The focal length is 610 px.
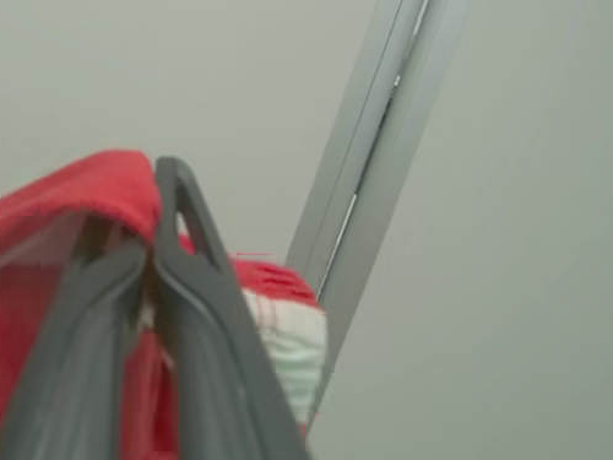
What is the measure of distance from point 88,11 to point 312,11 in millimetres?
236

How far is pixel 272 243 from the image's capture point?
0.581 metres

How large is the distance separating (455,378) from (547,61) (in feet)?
0.907

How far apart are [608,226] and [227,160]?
0.317 m

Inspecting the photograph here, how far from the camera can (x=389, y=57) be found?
561mm

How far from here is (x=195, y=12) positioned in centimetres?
57.5

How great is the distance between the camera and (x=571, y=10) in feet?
1.778

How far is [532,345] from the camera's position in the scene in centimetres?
55.7

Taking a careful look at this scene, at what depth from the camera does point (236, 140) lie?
581mm

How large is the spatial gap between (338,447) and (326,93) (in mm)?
318

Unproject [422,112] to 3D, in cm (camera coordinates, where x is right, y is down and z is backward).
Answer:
(10.1, -10.6, -56.4)

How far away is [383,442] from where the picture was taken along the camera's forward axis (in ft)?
1.900

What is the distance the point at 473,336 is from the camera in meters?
0.564

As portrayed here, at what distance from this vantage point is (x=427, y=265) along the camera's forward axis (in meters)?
0.568

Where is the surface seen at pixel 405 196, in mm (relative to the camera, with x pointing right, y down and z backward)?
(84, -31, -569)

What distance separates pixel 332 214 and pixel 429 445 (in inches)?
8.22

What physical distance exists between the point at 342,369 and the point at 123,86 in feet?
1.131

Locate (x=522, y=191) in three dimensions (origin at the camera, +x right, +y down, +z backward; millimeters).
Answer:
(175, -34, -554)
